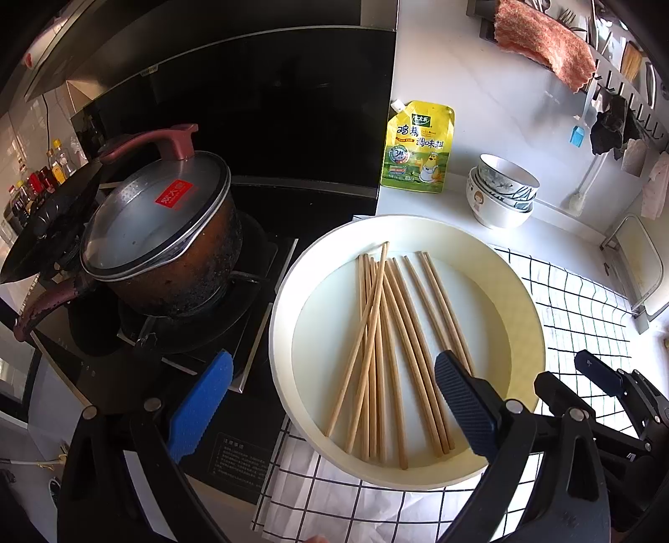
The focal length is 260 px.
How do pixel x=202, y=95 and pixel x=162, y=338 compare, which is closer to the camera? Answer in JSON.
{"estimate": "pixel x=162, y=338"}
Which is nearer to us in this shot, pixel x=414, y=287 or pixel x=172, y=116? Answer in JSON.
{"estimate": "pixel x=414, y=287"}
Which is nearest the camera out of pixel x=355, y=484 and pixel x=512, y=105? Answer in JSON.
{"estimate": "pixel x=355, y=484"}
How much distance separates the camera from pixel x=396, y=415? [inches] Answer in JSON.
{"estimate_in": 8.6}
